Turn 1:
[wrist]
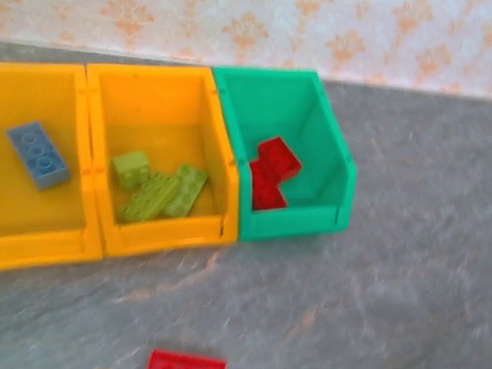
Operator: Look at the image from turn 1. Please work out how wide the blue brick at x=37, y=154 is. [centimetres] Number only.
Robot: 3.3
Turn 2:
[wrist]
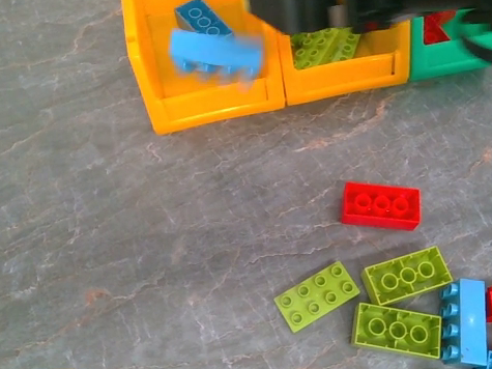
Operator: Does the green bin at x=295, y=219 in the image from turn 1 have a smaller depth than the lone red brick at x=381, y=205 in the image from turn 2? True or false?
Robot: False.
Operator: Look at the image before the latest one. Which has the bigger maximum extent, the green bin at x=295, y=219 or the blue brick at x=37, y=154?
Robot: green bin
